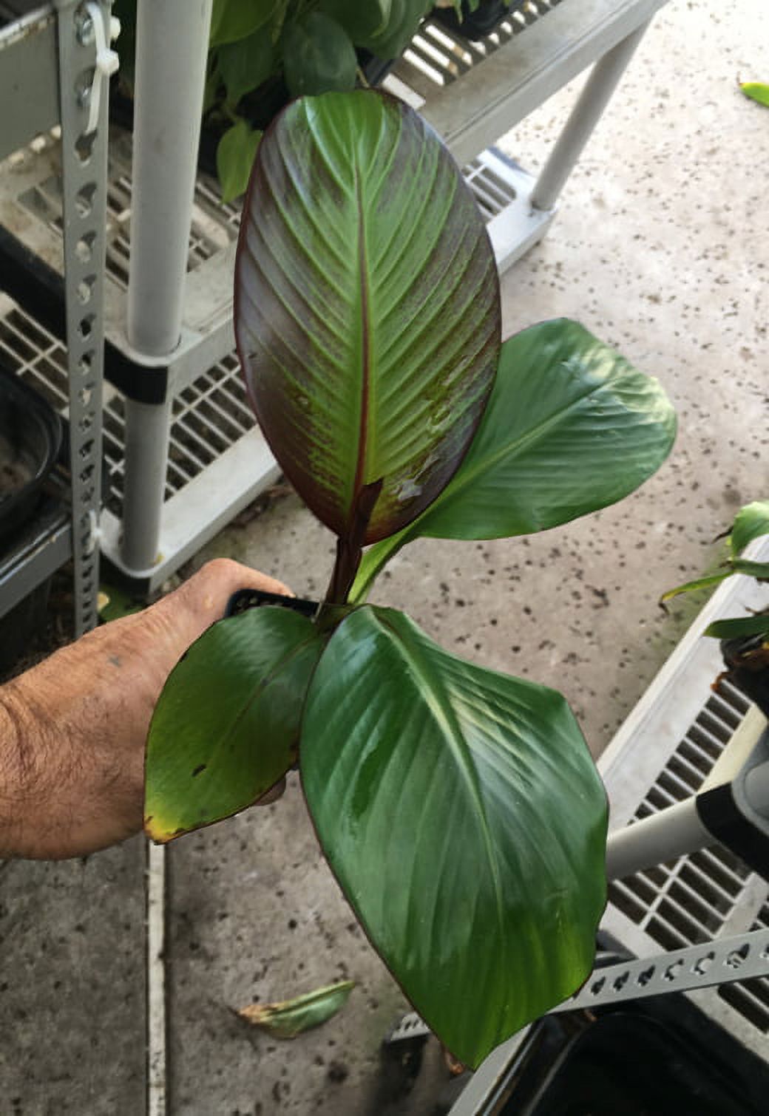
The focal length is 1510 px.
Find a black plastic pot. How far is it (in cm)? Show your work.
Pixel: (268, 599)
Edge pixels: (228, 601), (319, 605)
Span in pixels = sqrt((319 - 228)^2 + (605 - 601)^2) = 91 px
True span ≈ 4.7 cm
Distance = focal length * true span / span in pixels = 1510 * 4.7 / 91 = 78.0 cm
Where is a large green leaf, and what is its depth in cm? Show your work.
Pixel: (455, 825)
Edge pixels: (367, 607), (532, 1015)
Span in pixels = sqrt((532 - 367)^2 + (1015 - 607)^2) = 440 px
True span ≈ 17.5 cm
Distance = focal length * true span / span in pixels = 1510 * 17.5 / 440 = 60.1 cm
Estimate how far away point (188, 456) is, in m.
1.322
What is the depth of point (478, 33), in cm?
107.8
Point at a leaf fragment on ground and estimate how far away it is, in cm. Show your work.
Pixel: (299, 1010)
Edge pixels: (248, 1022), (354, 987)
Span in pixels = sqrt((354 - 248)^2 + (1022 - 987)^2) = 112 px
True span ≈ 8.5 cm
Distance = focal length * true span / span in pixels = 1510 * 8.5 / 112 = 114.6 cm
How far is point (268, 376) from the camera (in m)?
0.640
